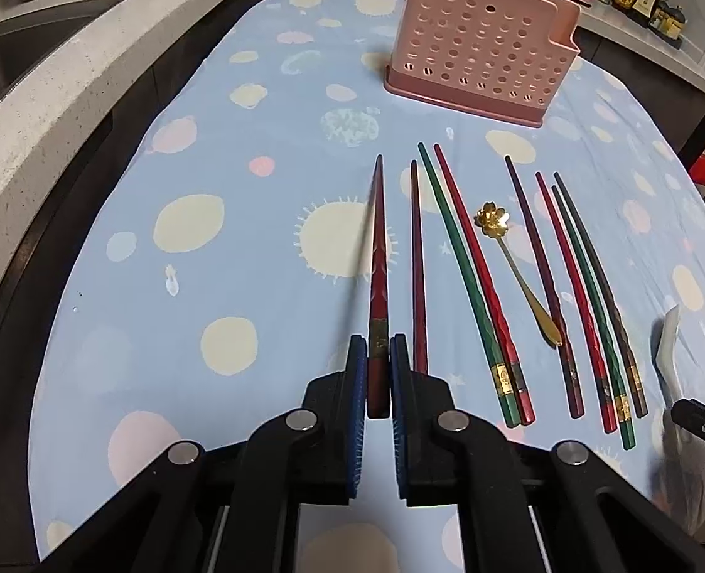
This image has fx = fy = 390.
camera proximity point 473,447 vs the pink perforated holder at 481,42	point 473,447
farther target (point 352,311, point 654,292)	point 654,292
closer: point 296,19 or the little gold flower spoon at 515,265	little gold flower spoon at 515,265
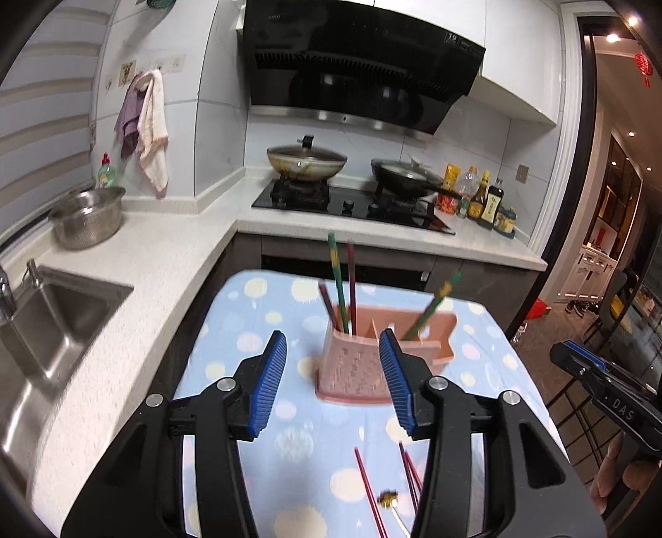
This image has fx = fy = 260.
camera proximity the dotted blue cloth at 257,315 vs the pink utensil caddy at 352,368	pink utensil caddy
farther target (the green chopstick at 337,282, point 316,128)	point 316,128
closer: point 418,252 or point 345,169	point 418,252
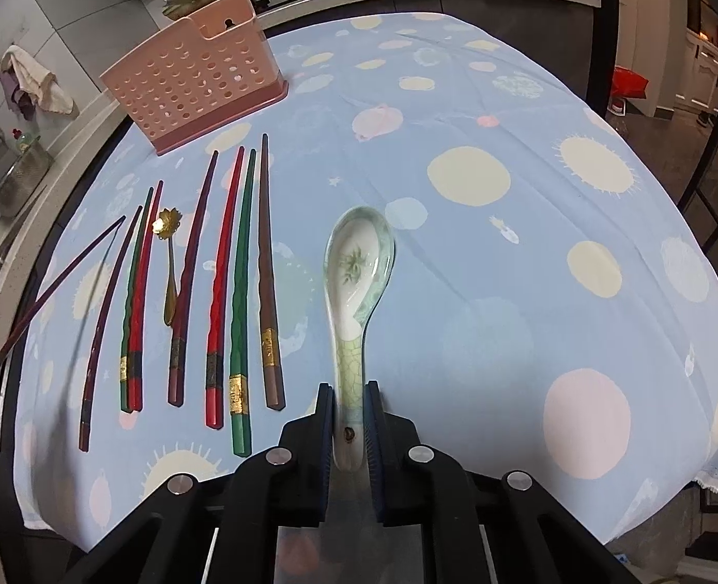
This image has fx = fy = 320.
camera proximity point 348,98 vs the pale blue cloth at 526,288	pale blue cloth at 526,288
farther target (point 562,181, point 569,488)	point 562,181
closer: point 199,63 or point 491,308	point 491,308
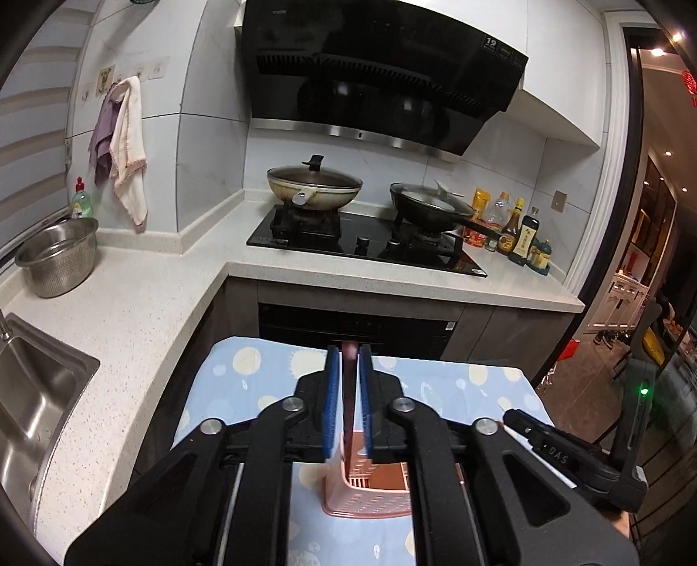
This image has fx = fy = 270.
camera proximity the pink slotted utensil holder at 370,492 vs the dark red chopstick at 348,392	dark red chopstick
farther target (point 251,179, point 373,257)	point 251,179
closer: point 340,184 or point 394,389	point 394,389
